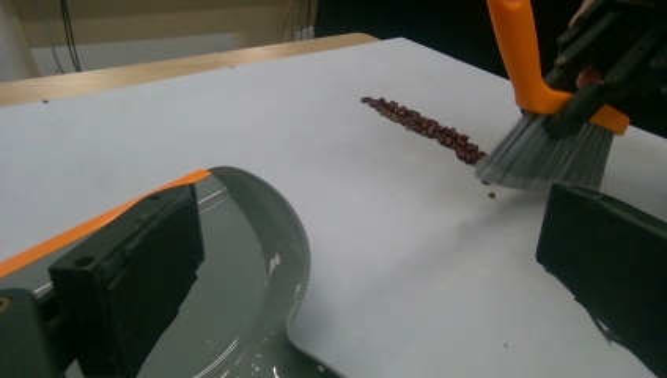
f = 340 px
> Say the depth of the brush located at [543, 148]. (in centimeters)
25.2 centimeters
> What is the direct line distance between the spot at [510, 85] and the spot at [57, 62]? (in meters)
1.474 meters
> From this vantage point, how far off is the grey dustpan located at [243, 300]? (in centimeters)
19.1 centimeters
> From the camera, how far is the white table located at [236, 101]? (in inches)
14.6 inches
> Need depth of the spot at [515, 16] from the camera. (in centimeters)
19.7 centimeters
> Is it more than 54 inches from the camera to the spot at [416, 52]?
no
